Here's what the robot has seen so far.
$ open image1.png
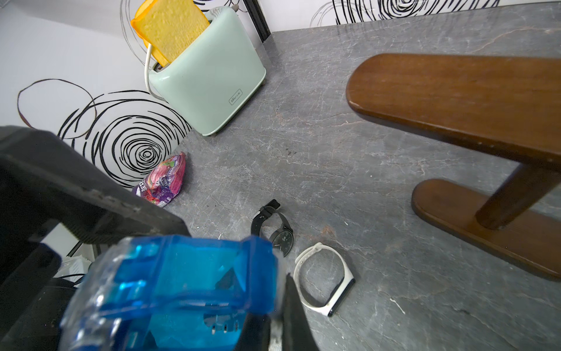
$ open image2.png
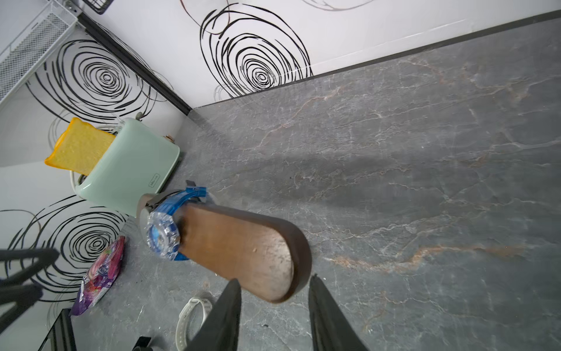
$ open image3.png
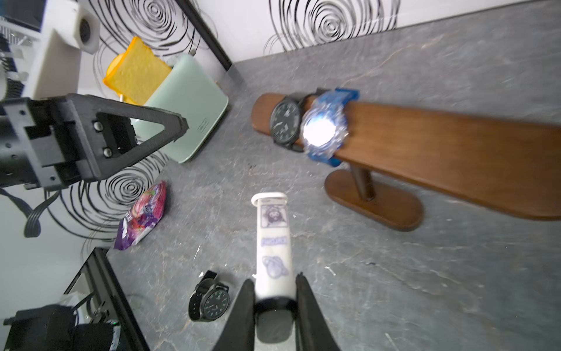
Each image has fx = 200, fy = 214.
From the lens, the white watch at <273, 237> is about nine centimetres away.
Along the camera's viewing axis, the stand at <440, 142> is twelve centimetres out.
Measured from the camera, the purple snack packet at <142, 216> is forty-eight centimetres away.
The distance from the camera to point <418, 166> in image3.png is thirteen centimetres.
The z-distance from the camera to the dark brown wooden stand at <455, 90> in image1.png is eleven centimetres.
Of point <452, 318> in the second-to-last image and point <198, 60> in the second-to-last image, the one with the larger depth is point <198, 60> in the second-to-last image.
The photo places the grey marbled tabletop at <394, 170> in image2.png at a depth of twenty-five centimetres.
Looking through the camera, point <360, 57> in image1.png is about forty centimetres away.
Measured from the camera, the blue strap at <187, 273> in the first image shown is six centimetres away.
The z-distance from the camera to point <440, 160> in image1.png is twenty-four centimetres.
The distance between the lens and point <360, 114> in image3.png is sixteen centimetres.
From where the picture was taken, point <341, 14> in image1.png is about fifty centimetres away.
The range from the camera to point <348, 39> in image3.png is fifty centimetres.
